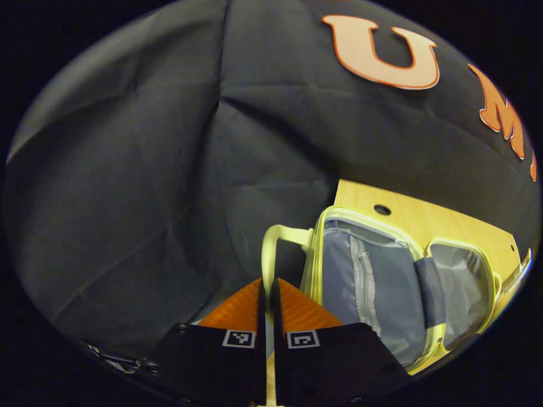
Does the spot at (192, 213) appear closer to the camera than the spot at (380, 150) in this picture? (yes/no)

no

Find the difference in distance from the camera, the spot at (220, 258) versus the spot at (303, 155). Give it in m. Just the number.

0.165

What's the spatial distance between the spot at (179, 256) and the spot at (380, 150)? Give it in m. Just the number.

0.747

Camera-to-spot at (167, 295) range? Give it in m. Just the number.

0.528

